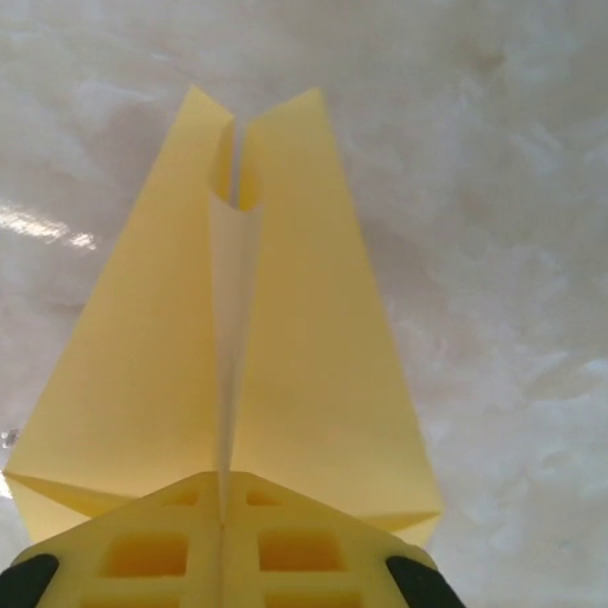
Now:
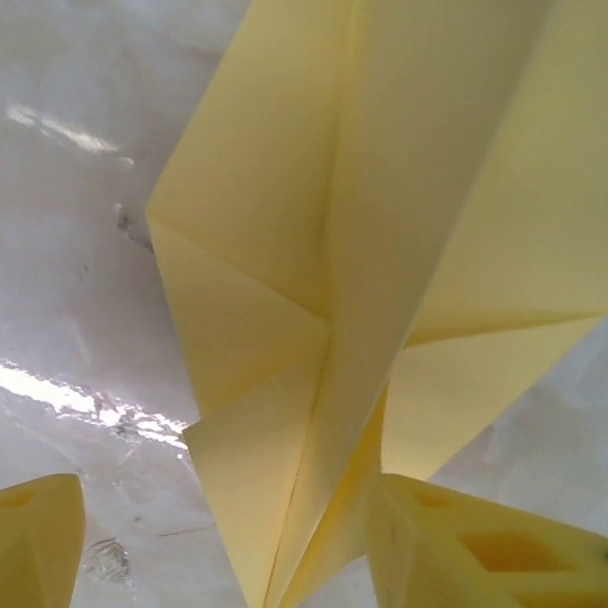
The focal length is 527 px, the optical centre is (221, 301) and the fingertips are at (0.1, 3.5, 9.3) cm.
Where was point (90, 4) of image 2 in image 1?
out of view
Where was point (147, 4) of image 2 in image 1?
[19, 277]
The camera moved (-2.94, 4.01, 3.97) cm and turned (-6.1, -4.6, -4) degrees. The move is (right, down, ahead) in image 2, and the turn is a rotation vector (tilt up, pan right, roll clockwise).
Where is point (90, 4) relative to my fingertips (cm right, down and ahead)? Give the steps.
In image 1: out of view, so can't triangulate
Depth ≈ 11.8 cm
Right of the camera = (x − centre x) × depth / focal length = (90 − 221) × 11.8 / 527 = -2.9 cm
Down from the camera = (y − centre y) × depth / focal length = (4 − 301) × 11.8 / 527 = -6.7 cm
Offset = (right, down, depth) − fingertips = (-2.9, -6.7, 11.8) − (0.1, 3.5, 9.3) = (-3.0, -10.2, 2.5) cm
Is that point where the fingertips would close? no
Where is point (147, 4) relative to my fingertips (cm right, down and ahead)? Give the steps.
In image 1: (19, 277)
Lens distortion: small
Without the rotation = (19, 277) rotated by (6.1, 4.6, 4) degrees = (68, 209)
Parallax in y = 209 − 4 = 205 px
Pixels from centre = 209 − 301 = -92 px
Depth = (focal length × move down − pixels from centre × move ahead) / parallax = (527 × 4.01 − (-92) × 3.97) / 205 = (2113.27 − (-365.24)) / 205 = 2478.51 / 205 = 12.1 cm
Right of the camera = (x − centre x) × depth / focal length = (147 − 221) × 12.1 / 527 = -1.7 cm
Down from the camera = (y − centre y) × depth / focal length = (4 − 301) × 12.1 / 527 = -6.8 cm
Offset = (right, down, depth) − fingertips = (-1.7, -6.8, 12.1) − (0.1, 3.5, 9.3) = (-1.8, -10.3, 2.8) cm
Is that point where the fingertips would close? no
